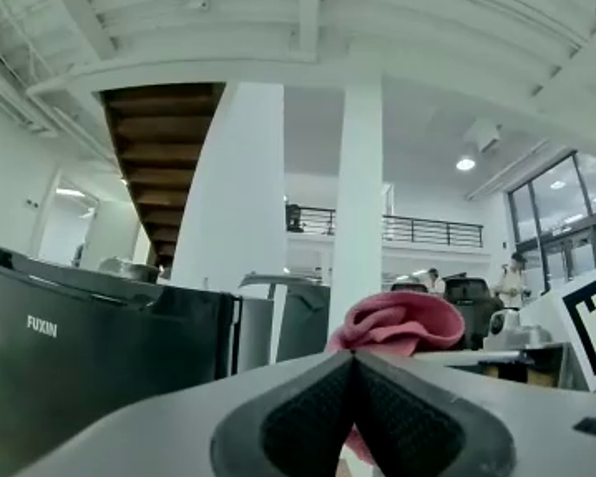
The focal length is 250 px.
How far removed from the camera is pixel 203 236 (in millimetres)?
1536

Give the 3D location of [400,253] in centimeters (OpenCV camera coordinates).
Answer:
(287.9, 44.4, 664.7)

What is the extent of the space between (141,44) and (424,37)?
7.036 feet

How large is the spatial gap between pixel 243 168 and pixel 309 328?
1.424m

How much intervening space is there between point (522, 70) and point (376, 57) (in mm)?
1186

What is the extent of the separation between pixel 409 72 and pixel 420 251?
611.5 centimetres

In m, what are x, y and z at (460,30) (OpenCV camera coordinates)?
(1.009, -1.387, 1.116)

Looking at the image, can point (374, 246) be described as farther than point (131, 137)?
No

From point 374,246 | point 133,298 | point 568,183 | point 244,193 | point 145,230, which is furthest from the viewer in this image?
point 568,183

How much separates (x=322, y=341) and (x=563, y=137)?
2647 millimetres

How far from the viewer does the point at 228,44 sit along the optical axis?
58.46 inches

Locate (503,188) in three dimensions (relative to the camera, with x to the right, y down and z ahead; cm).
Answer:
(578.1, -140.1, 553.6)

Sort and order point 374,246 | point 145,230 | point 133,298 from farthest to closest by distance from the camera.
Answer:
point 145,230 > point 374,246 > point 133,298

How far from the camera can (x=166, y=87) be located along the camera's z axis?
6.458ft

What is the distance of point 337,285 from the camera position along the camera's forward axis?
1.070 meters

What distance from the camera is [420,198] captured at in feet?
22.711

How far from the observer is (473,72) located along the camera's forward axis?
1365 millimetres

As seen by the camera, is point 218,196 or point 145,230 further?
point 145,230

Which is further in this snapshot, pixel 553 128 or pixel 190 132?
pixel 190 132

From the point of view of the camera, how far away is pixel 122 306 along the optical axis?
228mm

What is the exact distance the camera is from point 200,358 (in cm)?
23.0

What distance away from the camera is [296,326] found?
1.478 m

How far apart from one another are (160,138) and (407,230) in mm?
6635
